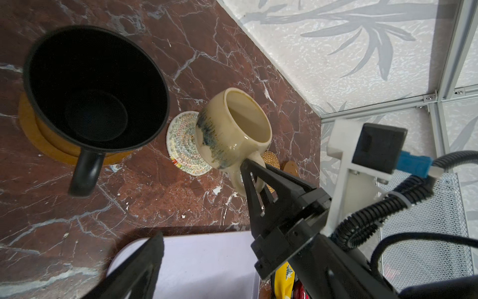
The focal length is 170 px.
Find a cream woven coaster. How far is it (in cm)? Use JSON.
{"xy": [183, 145], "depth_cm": 28.0}
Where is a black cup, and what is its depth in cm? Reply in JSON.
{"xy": [92, 87], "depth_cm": 19.3}
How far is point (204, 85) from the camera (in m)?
0.326
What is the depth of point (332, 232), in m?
0.131
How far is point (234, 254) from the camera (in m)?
0.350
